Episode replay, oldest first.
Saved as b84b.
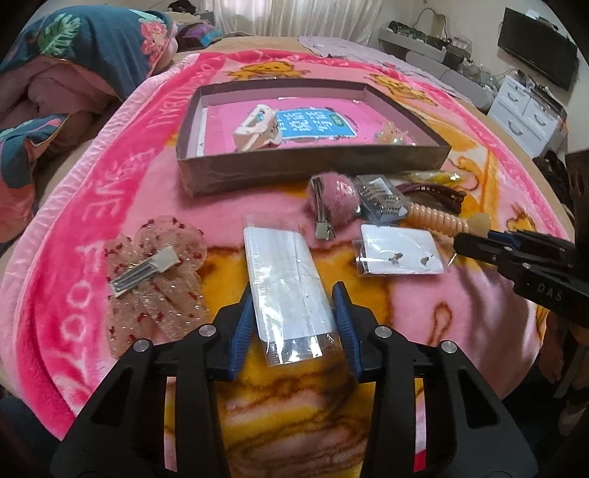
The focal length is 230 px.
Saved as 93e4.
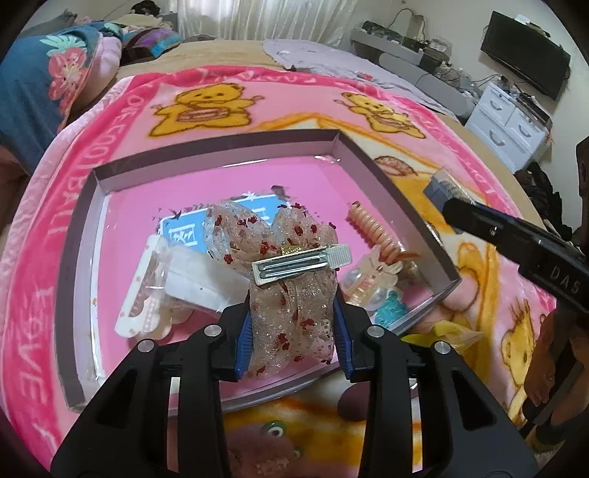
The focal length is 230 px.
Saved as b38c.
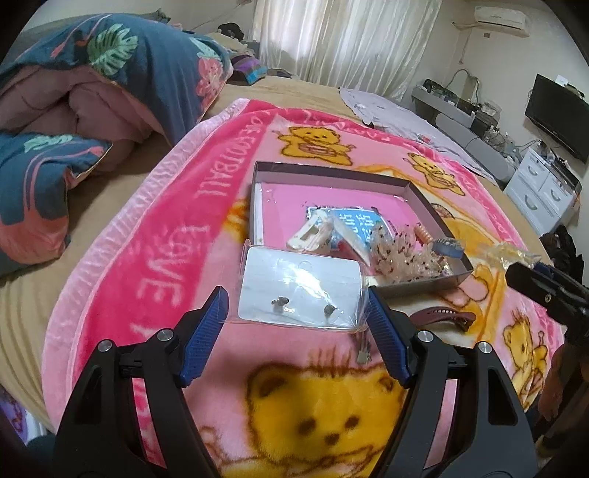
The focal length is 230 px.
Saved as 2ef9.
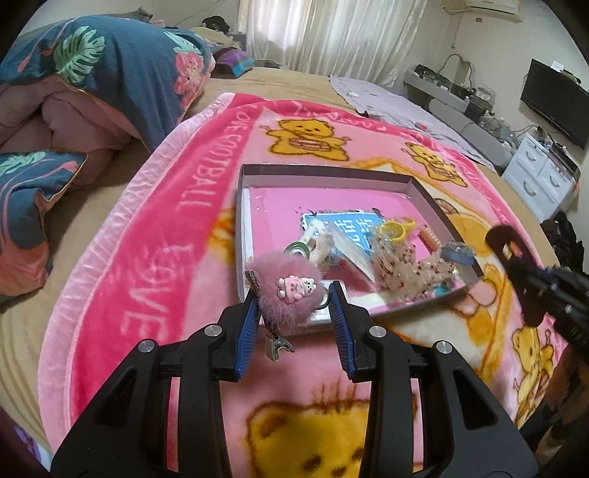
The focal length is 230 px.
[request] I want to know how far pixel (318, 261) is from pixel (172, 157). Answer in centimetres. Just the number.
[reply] 30.8
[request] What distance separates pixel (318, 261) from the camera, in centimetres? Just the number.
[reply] 21.7
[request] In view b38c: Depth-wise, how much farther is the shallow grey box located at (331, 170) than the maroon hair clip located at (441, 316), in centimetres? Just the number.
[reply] 16.3
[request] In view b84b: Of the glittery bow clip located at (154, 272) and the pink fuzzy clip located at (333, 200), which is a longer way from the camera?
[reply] pink fuzzy clip
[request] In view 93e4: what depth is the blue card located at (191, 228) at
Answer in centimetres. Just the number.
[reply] 18.2
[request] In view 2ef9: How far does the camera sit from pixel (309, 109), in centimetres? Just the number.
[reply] 58.1
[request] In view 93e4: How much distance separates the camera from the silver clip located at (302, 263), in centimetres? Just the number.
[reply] 10.1
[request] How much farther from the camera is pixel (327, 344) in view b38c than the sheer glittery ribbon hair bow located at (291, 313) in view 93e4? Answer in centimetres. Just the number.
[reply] 9.4
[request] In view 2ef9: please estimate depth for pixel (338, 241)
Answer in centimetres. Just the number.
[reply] 21.5
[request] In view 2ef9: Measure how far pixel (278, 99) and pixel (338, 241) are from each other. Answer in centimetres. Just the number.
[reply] 70.7
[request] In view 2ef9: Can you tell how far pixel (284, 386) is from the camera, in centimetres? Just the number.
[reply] 15.5
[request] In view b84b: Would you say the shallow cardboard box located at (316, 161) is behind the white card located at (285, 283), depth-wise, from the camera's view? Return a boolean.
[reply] true
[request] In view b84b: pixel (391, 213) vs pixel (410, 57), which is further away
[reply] pixel (410, 57)
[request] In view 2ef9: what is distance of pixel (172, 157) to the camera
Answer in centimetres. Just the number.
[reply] 33.8
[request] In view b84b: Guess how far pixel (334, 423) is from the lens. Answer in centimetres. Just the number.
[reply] 9.5
